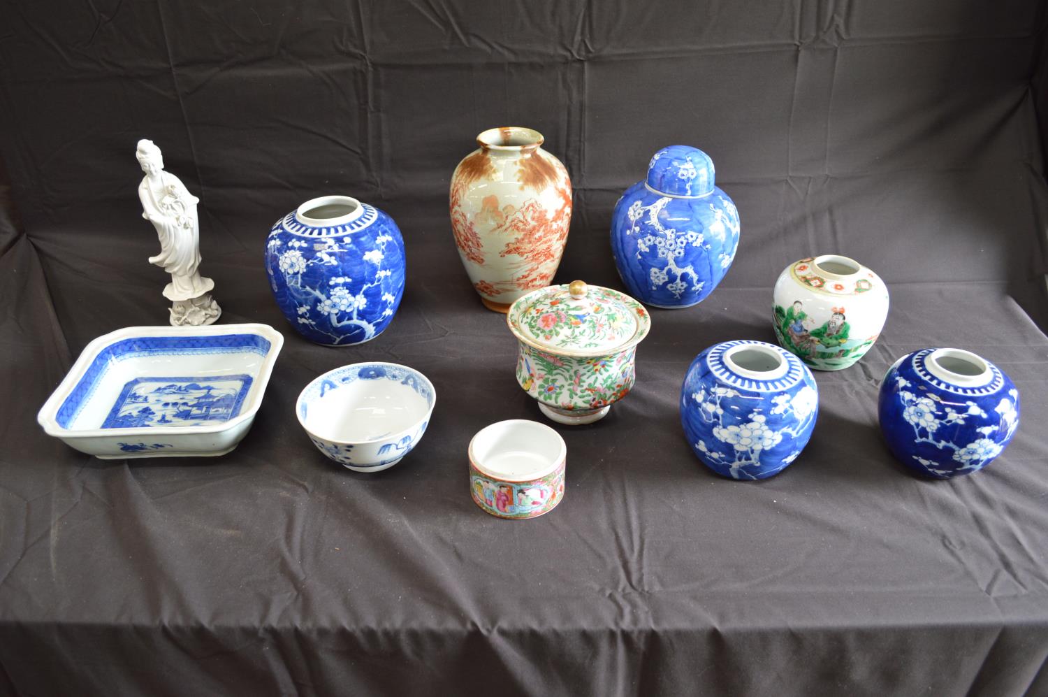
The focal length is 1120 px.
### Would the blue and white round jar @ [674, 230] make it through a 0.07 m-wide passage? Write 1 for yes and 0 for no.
0

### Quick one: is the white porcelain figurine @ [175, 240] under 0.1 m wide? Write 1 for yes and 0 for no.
1

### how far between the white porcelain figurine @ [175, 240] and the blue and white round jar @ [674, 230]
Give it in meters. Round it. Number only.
0.6

